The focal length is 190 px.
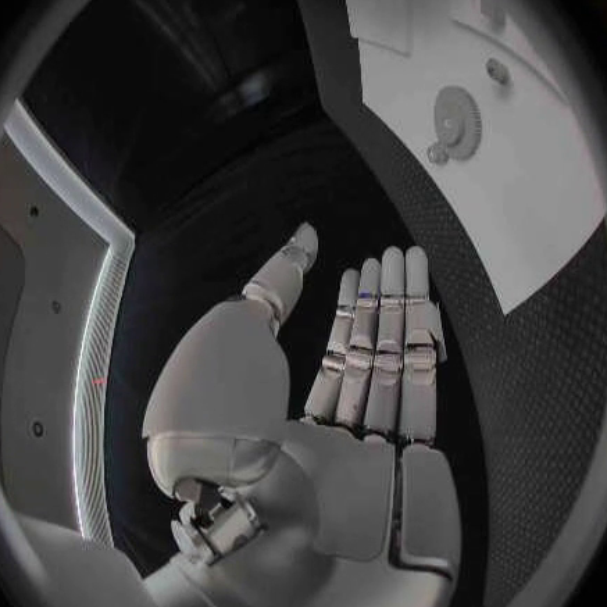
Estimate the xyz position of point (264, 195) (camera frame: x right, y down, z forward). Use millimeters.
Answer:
(-224, -513, 1054)

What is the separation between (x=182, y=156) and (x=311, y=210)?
1.106 meters

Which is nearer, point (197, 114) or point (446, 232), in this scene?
point (446, 232)

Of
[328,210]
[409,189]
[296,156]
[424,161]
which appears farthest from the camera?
[296,156]

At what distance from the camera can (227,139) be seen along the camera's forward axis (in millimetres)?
1148

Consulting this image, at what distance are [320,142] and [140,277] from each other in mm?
1603

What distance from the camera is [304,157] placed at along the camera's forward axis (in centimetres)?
107.8

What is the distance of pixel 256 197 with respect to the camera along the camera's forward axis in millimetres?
1066

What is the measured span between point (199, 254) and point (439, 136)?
1.205 metres

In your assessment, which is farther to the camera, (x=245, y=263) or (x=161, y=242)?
(x=161, y=242)

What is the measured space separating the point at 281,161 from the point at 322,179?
347 millimetres

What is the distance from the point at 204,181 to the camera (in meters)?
1.335

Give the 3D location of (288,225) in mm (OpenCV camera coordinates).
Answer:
(-74, -311, 928)

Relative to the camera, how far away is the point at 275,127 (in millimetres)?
1169

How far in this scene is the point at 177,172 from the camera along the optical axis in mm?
1211

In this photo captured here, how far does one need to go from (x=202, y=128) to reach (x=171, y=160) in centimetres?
33.3

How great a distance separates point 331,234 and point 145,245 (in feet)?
5.487

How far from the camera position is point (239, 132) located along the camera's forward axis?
113.7 centimetres

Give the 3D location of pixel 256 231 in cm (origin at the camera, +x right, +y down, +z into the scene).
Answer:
(-24.8, -30.9, 97.8)

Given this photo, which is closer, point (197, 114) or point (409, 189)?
point (409, 189)

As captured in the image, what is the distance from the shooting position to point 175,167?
3.839ft

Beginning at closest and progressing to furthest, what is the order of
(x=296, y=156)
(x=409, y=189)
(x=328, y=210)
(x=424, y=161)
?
(x=424, y=161), (x=409, y=189), (x=328, y=210), (x=296, y=156)

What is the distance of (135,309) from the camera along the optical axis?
1140 mm
